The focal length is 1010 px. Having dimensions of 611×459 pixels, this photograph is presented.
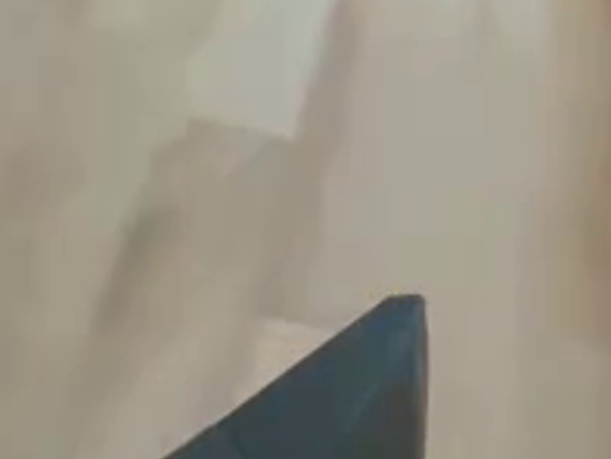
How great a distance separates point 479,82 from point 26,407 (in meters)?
0.218

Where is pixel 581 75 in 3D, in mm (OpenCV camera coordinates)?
(124, -69, 439)

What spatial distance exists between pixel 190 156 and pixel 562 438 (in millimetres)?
166

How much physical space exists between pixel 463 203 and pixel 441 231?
1.7 centimetres

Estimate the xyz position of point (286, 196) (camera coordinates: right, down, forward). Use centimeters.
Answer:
(-0.5, -1.2, 37.7)

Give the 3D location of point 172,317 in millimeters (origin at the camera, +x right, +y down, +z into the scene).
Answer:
(-40, 28, 343)

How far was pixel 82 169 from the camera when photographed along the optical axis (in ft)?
1.217

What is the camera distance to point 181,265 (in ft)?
1.161

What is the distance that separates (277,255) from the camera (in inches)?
14.22

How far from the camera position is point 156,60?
1.332ft

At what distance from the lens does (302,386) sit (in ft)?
0.277

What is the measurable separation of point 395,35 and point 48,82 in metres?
0.140

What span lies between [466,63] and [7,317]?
8.26 inches

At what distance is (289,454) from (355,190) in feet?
1.025

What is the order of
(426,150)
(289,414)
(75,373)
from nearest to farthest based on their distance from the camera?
(289,414)
(75,373)
(426,150)

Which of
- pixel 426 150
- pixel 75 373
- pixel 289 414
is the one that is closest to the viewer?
pixel 289 414

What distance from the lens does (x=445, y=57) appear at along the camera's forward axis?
0.432 metres

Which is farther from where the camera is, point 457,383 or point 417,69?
point 417,69

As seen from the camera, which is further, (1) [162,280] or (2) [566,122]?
(2) [566,122]

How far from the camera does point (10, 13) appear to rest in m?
0.409

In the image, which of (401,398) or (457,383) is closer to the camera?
(401,398)

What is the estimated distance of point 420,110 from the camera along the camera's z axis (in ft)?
1.352

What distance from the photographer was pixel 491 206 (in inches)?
15.26
